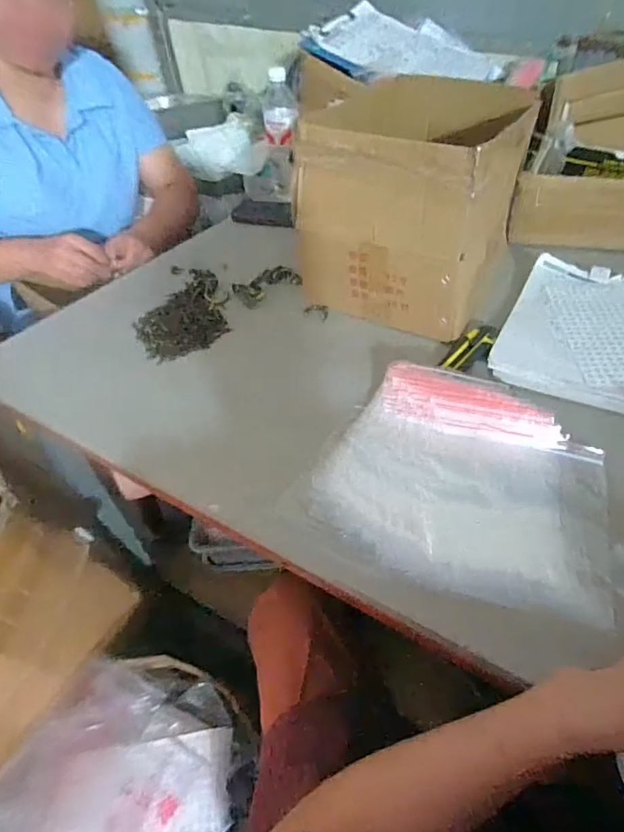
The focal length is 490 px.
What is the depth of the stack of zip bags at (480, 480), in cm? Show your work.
Opposite edges: (314, 474), (610, 554)
Real size ≈ 32.2 cm
Apparent size = sqrt((610 - 314)^2 + (554 - 474)^2) = 307 px
Distance = focal length * real size / apparent size = 490 * 32.2 / 307 = 51.4 cm
